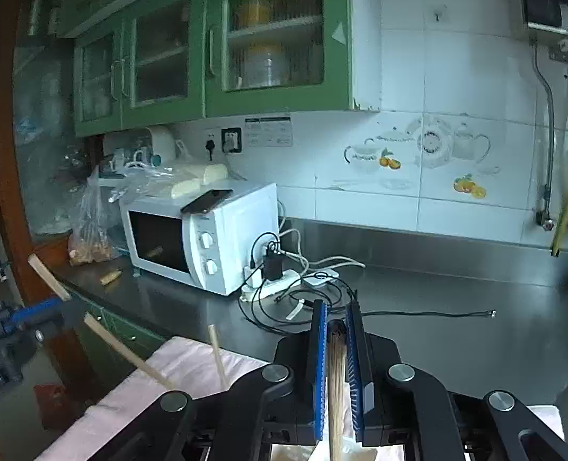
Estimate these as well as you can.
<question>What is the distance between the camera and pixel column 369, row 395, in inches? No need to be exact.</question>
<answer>About 3 in.</answer>
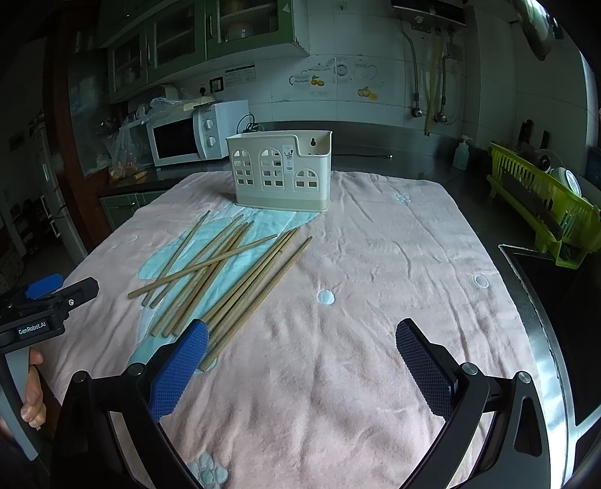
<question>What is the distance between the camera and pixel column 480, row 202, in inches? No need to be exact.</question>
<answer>About 20 in.</answer>
